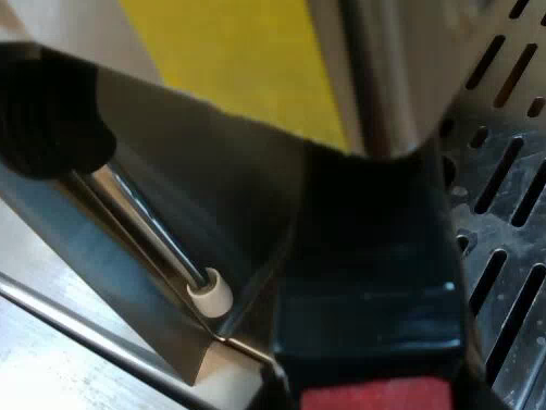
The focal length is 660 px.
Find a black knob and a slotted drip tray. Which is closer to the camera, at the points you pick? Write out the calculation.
Black knob: pixel (45, 112), depth ≈ 14.8 cm
Slotted drip tray: pixel (534, 232), depth ≈ 25.6 cm
Depths: 14.8 < 25.6
Closer: black knob
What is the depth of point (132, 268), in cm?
20.5
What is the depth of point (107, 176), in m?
0.17
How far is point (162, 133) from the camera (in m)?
0.20
